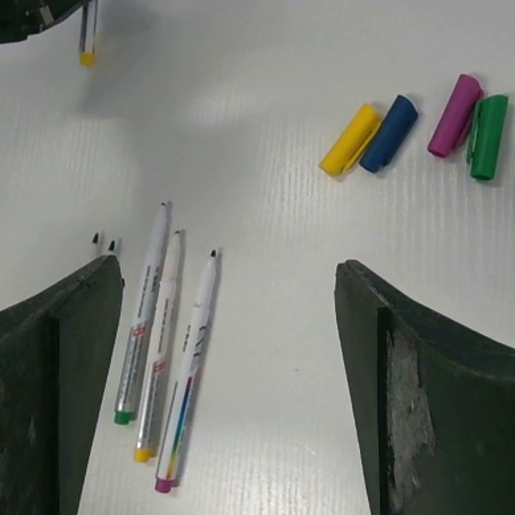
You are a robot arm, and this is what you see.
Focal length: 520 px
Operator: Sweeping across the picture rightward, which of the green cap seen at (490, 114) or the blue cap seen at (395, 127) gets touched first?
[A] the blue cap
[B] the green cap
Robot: [A] the blue cap
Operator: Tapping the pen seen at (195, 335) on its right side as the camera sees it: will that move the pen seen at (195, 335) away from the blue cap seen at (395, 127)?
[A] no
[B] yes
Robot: [B] yes
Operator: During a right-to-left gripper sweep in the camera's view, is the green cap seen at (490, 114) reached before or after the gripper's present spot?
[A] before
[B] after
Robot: [A] before
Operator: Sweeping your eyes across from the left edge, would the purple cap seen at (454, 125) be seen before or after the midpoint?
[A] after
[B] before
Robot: [A] after
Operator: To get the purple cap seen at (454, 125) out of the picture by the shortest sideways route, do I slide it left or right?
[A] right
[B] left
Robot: [A] right
